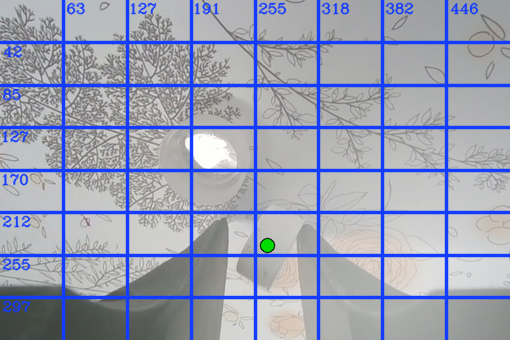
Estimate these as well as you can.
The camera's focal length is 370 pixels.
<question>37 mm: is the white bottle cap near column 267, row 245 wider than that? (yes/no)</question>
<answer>no</answer>
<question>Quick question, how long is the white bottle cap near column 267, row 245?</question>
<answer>about 30 mm</answer>
